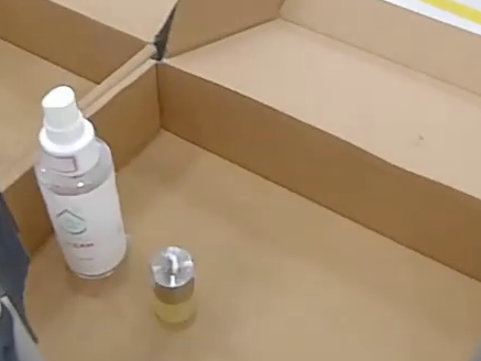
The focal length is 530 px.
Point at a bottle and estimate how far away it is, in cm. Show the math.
Location: (78, 195)
Opposite edges: (41, 190), (114, 175)
Apparent size = √((114 - 41)² + (190 - 175)²) = 75 px
True size ≈ 3.7 cm
Distance = focal length · true size / apparent size = 530 · 3.7 / 75 = 26.1 cm
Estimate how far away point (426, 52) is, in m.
0.514
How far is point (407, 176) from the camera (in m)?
0.339
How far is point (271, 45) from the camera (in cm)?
46.4
